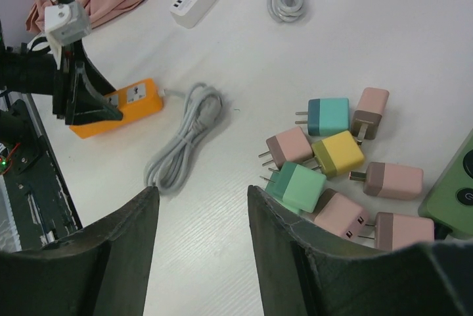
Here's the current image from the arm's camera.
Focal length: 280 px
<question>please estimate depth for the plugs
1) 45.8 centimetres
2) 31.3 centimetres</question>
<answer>2</answer>
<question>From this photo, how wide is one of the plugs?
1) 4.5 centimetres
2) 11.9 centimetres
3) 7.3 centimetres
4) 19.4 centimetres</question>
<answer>1</answer>
